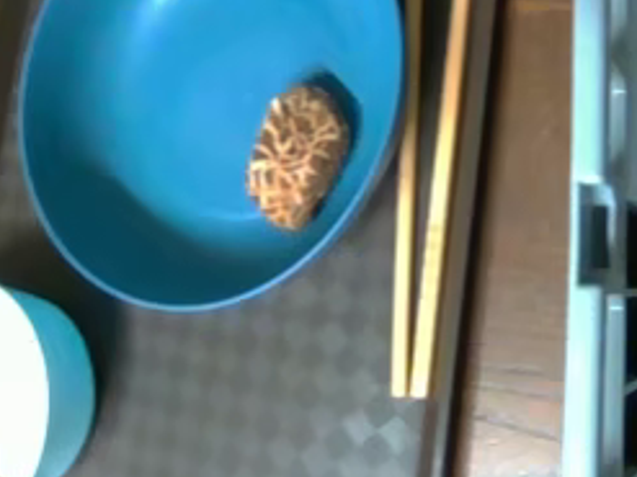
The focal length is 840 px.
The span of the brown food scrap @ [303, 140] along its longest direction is 6.2 centimetres.
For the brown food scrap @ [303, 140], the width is 4.1 centimetres.
